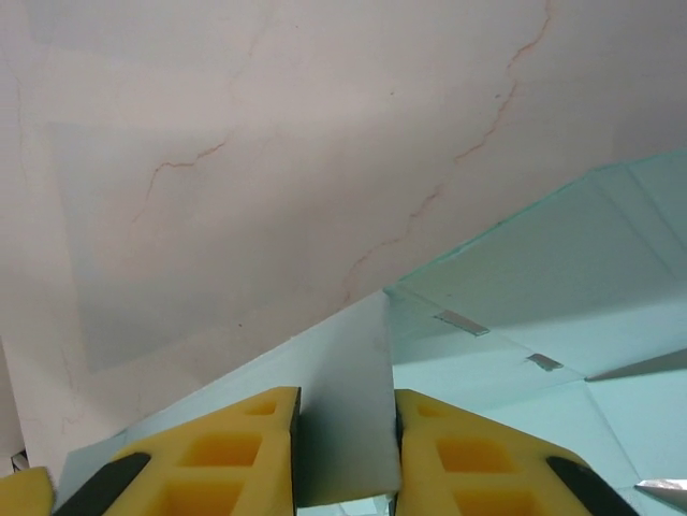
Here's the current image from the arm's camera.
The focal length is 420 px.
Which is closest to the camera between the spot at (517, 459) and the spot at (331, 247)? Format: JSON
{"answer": "spot at (517, 459)"}

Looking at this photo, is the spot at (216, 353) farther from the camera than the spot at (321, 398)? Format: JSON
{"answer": true}

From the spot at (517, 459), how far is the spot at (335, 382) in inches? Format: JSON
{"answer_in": 1.7}

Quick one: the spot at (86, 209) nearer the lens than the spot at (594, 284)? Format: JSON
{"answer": false}

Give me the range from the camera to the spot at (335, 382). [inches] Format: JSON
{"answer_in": 3.7}

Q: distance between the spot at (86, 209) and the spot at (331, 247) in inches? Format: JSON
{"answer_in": 9.6}

